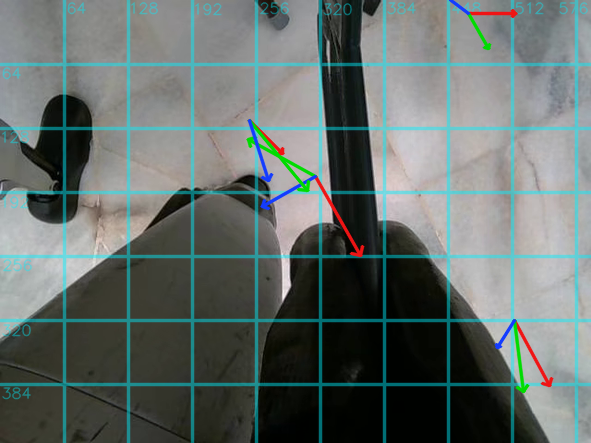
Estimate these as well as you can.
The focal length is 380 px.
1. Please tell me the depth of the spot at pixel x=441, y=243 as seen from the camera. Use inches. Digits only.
25.7
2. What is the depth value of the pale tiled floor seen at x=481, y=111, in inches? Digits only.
24.5
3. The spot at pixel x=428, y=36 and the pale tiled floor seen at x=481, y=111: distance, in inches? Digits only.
6.1
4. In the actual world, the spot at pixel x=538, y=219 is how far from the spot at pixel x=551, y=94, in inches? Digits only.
8.5
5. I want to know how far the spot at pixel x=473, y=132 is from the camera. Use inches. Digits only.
24.6
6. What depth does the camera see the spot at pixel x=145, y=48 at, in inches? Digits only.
22.4
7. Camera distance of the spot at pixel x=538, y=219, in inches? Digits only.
26.0
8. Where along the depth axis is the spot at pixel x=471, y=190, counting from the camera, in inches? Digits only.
25.2
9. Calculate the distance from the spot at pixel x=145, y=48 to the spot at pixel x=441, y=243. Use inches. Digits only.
22.8
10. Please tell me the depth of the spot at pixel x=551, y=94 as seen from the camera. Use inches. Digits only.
24.8
